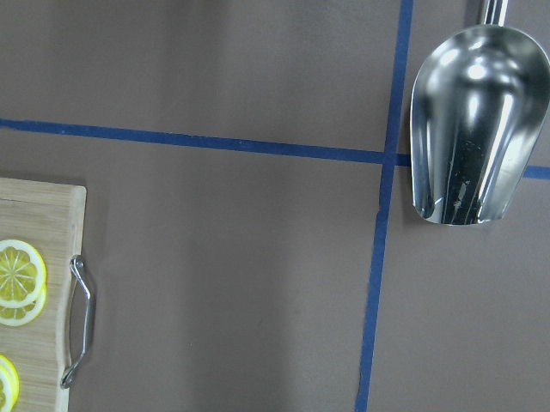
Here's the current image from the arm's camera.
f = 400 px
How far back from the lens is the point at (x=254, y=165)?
The point at (x=254, y=165) sits about 0.342 metres away.

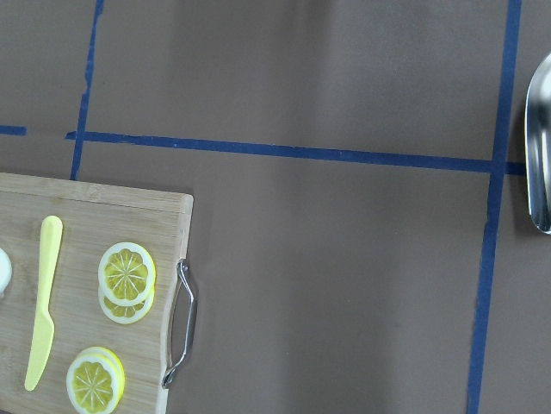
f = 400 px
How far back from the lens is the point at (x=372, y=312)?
The point at (x=372, y=312) sits about 0.337 metres away.

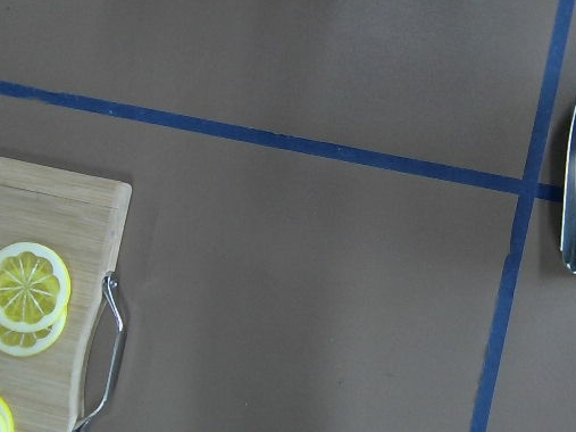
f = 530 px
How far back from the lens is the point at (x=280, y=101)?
The point at (x=280, y=101) sits about 0.360 metres away.

